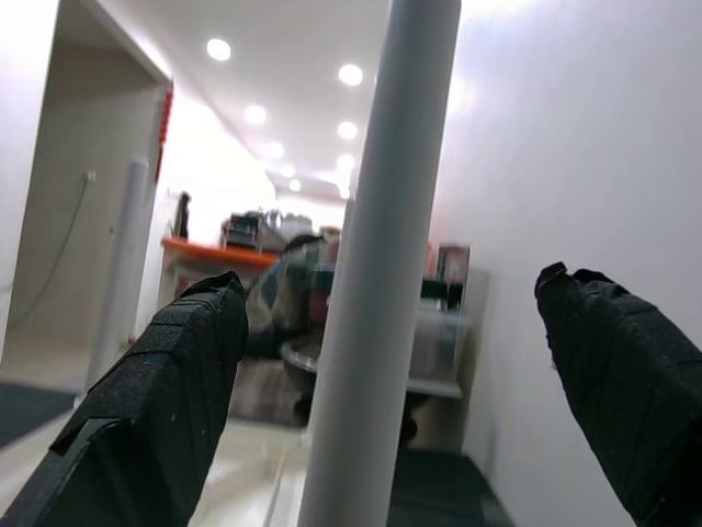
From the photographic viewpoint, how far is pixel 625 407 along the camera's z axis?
0.07 meters

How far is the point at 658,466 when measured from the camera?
0.216 ft

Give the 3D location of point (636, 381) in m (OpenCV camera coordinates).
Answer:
(0.046, 0.020, 0.071)

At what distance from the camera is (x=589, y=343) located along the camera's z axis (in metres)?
0.08

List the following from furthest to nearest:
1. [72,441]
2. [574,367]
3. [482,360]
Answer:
[482,360] > [574,367] > [72,441]

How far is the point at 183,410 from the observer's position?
71 mm

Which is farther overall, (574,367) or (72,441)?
(574,367)

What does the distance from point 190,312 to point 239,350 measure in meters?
0.02

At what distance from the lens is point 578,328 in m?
0.09

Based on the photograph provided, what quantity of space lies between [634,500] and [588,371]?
0.02 m

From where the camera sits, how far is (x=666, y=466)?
0.212ft

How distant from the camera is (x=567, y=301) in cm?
9.1

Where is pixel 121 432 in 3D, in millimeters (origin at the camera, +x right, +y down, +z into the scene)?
(-31, 24, 60)

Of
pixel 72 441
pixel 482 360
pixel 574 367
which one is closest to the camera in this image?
pixel 72 441

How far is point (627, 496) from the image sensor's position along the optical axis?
72 mm

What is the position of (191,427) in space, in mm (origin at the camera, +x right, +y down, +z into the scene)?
(-27, 29, 74)

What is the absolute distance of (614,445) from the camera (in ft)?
0.25

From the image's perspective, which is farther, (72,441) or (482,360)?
(482,360)

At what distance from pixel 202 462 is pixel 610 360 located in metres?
0.07

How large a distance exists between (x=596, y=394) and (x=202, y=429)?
0.07 meters

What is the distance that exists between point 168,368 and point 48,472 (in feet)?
0.06
